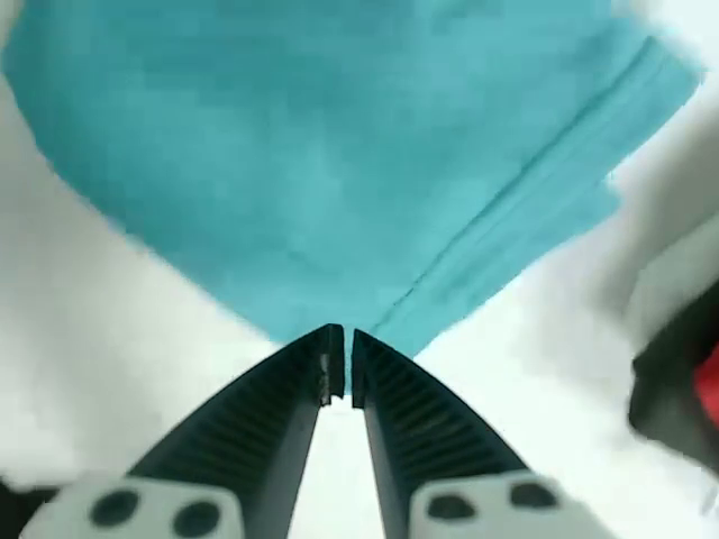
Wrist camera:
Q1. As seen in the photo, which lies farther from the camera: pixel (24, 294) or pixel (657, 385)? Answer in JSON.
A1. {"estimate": "pixel (24, 294)"}

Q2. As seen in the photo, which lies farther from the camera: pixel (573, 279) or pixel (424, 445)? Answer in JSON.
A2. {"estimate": "pixel (573, 279)"}

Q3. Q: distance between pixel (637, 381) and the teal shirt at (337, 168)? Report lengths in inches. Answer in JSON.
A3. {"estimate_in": 5.2}

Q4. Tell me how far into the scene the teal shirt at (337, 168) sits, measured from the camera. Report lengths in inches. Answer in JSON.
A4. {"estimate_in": 7.2}

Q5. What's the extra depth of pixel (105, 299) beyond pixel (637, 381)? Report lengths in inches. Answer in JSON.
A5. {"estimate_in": 1.1}

